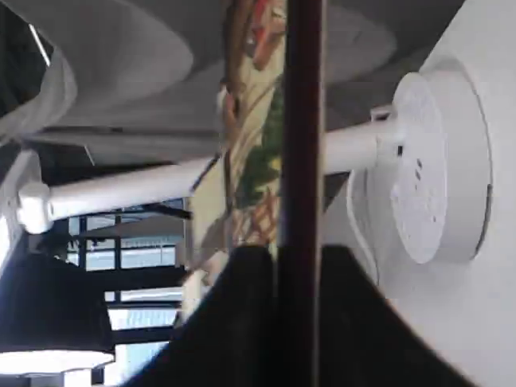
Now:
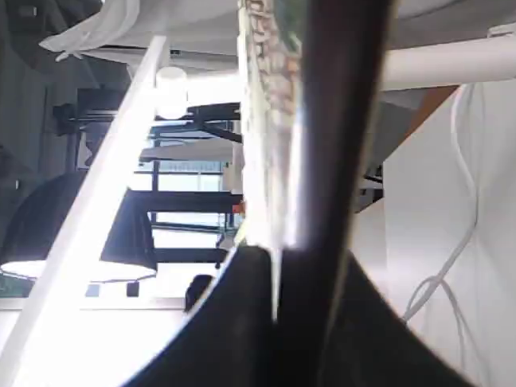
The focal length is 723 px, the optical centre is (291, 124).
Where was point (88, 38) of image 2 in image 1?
[28, 122]
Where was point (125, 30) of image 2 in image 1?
[64, 113]
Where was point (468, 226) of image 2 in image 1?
hidden
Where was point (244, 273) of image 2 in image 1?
on the gripper
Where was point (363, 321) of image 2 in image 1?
on the gripper
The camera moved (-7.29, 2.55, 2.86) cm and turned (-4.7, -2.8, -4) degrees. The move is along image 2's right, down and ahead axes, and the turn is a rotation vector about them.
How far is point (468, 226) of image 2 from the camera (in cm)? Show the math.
Same point in image 1: hidden, so can't triangulate
Estimated depth ≈ 79.3 cm
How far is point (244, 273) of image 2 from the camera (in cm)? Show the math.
Same point in image 1: it moves with the camera, so can't triangulate
Estimated depth ≈ 10.3 cm
